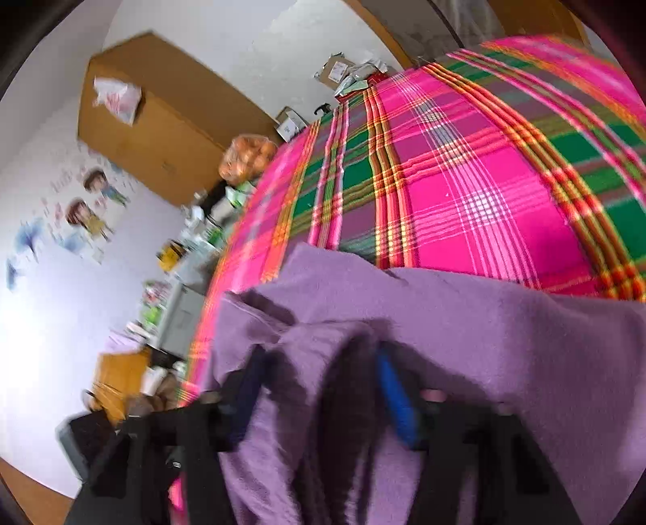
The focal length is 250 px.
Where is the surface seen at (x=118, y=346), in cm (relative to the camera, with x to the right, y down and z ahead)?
(-120.4, 37.5, 108.2)

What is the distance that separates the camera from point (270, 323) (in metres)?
0.158

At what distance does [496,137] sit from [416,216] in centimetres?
10.2

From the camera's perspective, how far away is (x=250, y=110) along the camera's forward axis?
1.314 m

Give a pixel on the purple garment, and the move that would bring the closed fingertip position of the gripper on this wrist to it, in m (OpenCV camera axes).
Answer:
[485, 323], offset (0.069, -0.019, -0.041)

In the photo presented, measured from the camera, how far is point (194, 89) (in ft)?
3.256

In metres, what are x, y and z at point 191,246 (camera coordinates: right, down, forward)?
(-0.634, -0.185, 1.099)

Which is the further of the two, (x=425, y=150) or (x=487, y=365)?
(x=425, y=150)

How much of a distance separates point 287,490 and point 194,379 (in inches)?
9.34

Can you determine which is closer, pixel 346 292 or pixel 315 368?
pixel 315 368

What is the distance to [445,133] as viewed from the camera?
6.85 inches

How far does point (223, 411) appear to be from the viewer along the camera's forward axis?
7.3cm

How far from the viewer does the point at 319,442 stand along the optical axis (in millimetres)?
107

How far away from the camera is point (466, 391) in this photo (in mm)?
83

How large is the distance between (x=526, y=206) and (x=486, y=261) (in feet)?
0.151

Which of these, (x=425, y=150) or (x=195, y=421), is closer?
(x=195, y=421)

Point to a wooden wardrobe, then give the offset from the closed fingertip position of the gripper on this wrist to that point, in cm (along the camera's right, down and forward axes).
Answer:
(154, 133), offset (-99.0, -92.9, 89.1)

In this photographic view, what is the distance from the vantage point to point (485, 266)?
0.360 feet

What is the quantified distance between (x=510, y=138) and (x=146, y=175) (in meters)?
1.997
